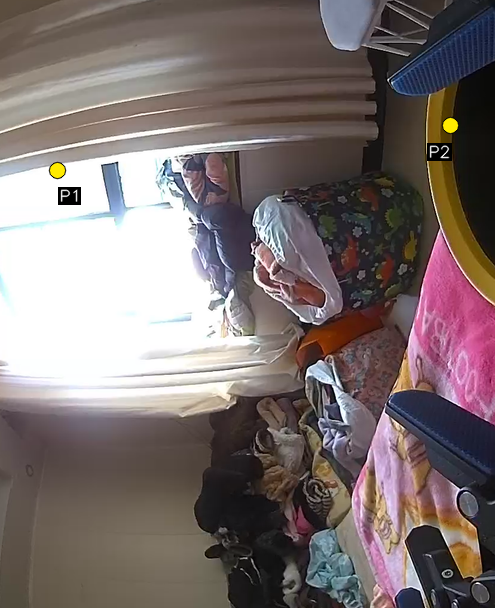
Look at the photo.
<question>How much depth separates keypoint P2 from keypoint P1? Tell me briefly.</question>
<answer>Keypoint P1 is farther by 0.96 m.</answer>
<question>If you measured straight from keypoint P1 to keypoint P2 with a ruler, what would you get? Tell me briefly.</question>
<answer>roughly 1.40 m</answer>
